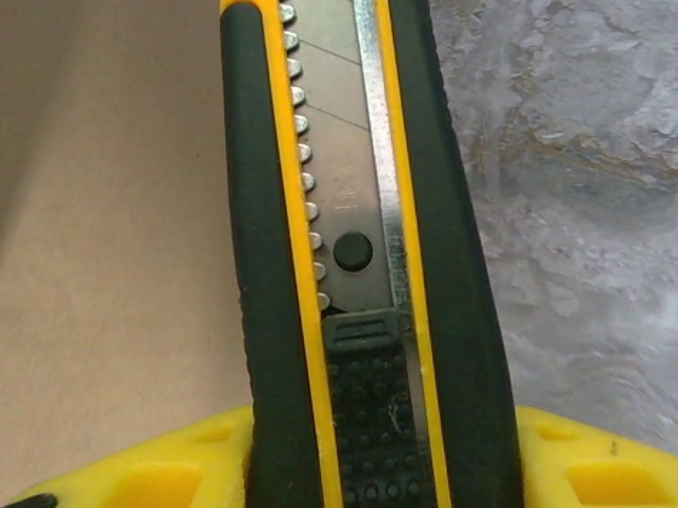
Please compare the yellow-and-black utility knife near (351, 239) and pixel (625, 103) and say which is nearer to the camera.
The yellow-and-black utility knife near (351, 239).

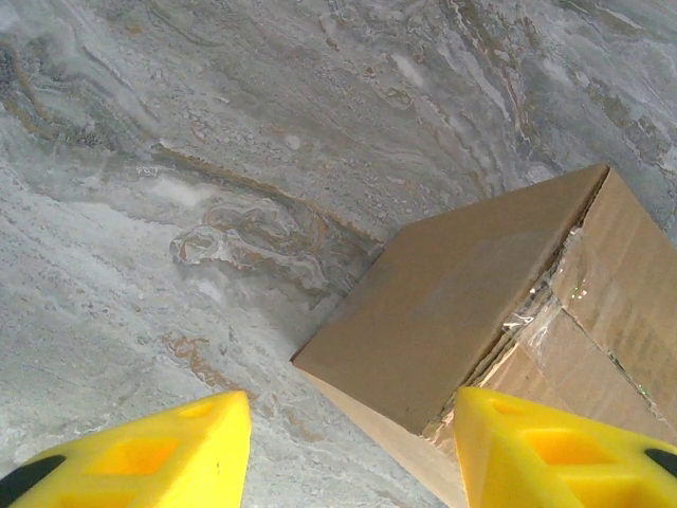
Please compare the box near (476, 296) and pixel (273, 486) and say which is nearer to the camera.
The box near (476, 296).

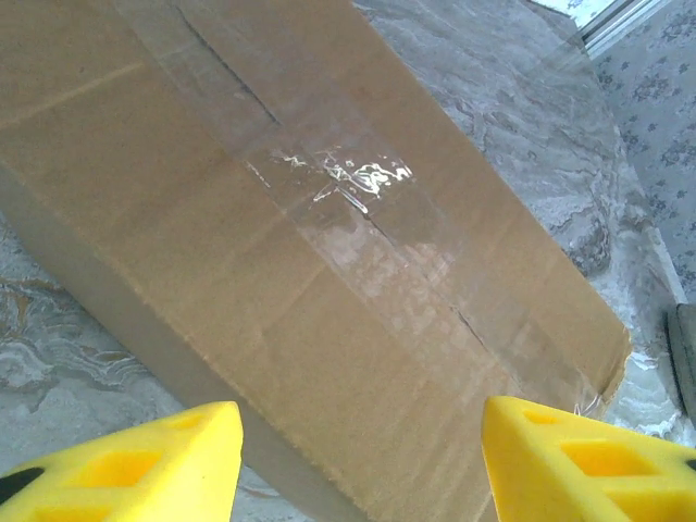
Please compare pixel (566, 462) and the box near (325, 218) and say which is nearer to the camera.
Pixel (566, 462).

